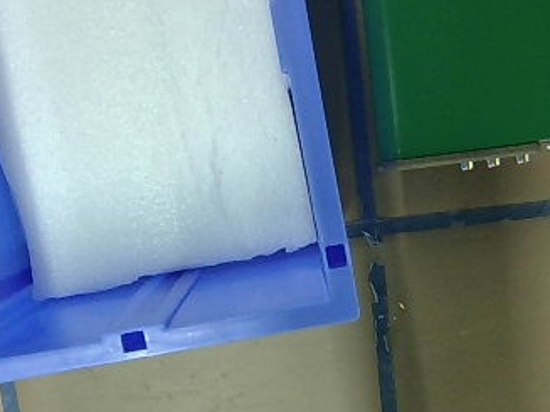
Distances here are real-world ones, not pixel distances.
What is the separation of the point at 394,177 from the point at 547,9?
0.129 meters

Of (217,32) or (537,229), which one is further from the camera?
(537,229)

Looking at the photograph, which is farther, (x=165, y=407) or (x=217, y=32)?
(x=165, y=407)

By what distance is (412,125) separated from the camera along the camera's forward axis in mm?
395

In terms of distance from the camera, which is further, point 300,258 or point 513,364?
point 513,364

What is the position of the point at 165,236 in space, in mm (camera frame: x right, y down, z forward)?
(-62, 17, 443)

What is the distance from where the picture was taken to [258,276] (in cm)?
41.4

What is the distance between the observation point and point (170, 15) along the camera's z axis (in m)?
0.432

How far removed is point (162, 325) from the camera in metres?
0.342

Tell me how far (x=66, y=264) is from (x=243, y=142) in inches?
4.85

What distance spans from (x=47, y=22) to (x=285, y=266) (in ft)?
0.606

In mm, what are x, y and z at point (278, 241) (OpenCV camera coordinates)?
(2, 20, 442)

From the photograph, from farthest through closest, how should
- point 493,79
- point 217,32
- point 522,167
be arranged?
1. point 522,167
2. point 217,32
3. point 493,79

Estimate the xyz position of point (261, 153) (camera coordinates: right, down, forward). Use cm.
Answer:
(-0.7, -2.9, 43.7)

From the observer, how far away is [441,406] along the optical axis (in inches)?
19.02

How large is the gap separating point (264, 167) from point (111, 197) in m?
0.088

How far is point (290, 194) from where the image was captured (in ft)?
1.440

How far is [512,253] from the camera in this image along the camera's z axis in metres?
0.472

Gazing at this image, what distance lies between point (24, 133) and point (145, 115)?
0.068 m

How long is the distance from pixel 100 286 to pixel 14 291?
4.7cm

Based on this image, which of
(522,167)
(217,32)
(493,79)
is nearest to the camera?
(493,79)

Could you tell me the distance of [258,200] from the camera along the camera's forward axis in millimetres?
440

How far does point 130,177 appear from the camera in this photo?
17.32 inches
